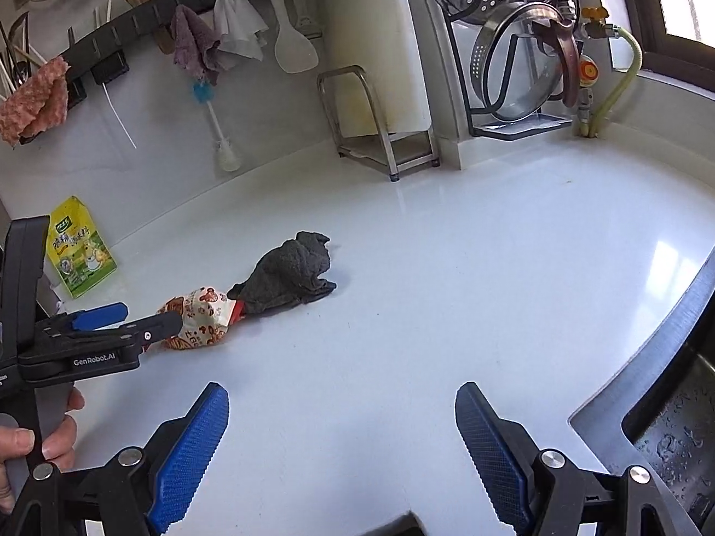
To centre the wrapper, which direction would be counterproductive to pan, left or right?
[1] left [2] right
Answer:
2
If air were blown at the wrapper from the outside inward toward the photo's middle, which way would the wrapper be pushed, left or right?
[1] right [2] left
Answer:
1
